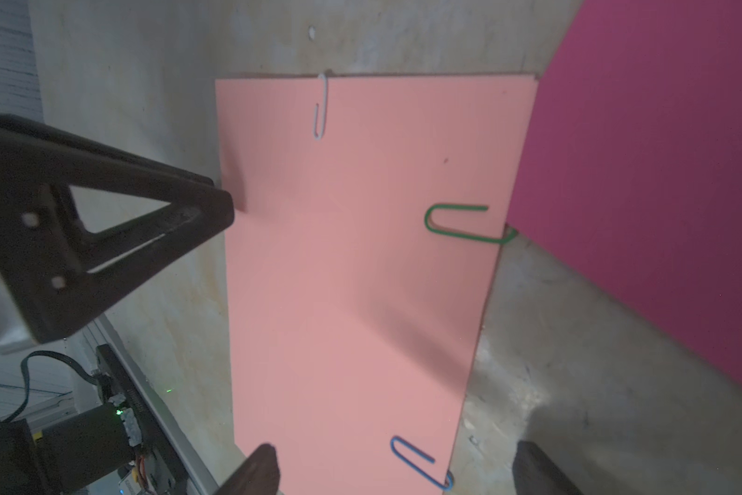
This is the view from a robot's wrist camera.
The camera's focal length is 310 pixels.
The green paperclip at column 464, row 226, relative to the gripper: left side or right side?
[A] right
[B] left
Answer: A
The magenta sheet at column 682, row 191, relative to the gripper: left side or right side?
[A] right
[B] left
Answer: A
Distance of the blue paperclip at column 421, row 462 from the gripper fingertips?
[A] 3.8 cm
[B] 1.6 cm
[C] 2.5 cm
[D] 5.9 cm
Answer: A
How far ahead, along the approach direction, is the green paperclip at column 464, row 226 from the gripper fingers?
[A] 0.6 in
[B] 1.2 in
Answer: B
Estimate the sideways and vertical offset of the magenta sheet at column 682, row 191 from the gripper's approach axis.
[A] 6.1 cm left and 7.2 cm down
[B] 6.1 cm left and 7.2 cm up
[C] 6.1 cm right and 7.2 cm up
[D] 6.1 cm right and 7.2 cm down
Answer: C
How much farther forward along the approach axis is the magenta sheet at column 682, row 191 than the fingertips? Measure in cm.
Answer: 0.6 cm
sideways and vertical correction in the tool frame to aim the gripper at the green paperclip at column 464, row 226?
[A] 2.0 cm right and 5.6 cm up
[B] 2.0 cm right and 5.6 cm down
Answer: A
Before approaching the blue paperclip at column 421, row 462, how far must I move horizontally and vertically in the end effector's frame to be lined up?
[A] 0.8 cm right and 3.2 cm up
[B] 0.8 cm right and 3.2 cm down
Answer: B
